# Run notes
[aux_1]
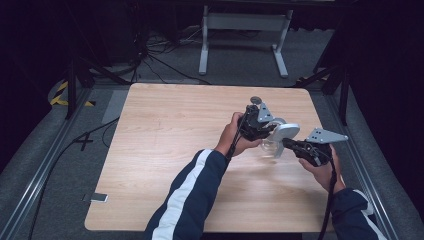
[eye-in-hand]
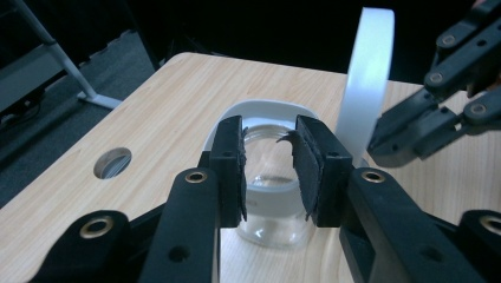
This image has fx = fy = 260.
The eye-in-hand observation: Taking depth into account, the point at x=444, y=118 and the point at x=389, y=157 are 3.0 centimeters apart.
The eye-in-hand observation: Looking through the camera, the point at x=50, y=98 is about 172.6 centimeters away.
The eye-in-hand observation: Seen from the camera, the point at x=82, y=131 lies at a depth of 143.0 centimeters.
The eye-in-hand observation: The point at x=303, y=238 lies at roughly 22.6 centimeters from the camera.
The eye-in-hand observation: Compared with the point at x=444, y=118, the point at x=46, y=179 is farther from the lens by 20.8 centimeters.
